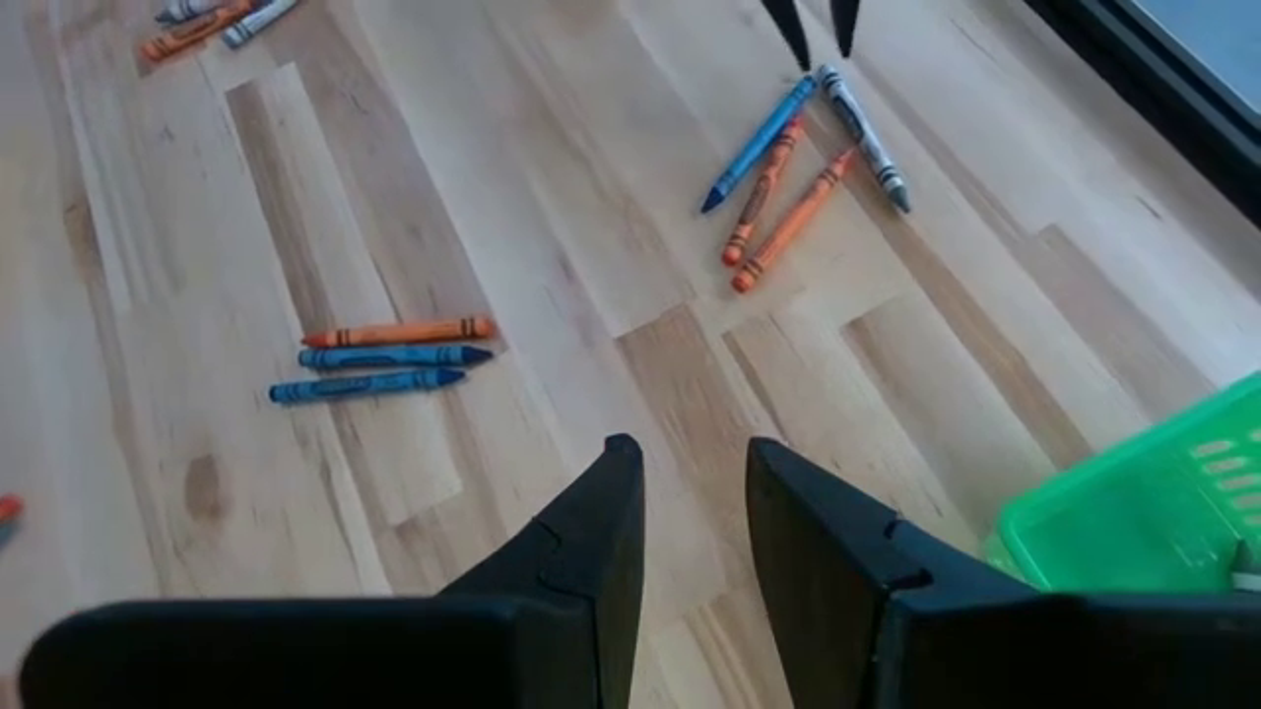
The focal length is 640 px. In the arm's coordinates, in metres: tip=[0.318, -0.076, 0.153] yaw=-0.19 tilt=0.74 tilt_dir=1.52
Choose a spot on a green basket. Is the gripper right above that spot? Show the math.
Green basket: at (1155, 516)
Going straight down, the gripper lands at: (717, 545)
Gap right in the image ≈ 0.170 m
Gap up in the image ≈ 0.008 m
Image right, in the arm's axes = (cos(yaw), sin(yaw)) = (cos(-0.19), sin(-0.19)) = (0.982, -0.189)
Image up, in the arm's axes = (-sin(yaw), cos(yaw)) = (0.189, 0.982)
Move = gap right · image right + gap up · image up = 0.170 · (0.982, -0.189) + 0.008 · (0.189, 0.982) = (0.168, -0.024) m
New position = tip + move = (0.318, -0.076) + (0.168, -0.024) = (0.486, -0.100) m
Distance to move = √(0.168² + (-0.024)²) = 0.170 m
Lined up (within 0.02 m)? 0.170 ≥ 0.02, so no
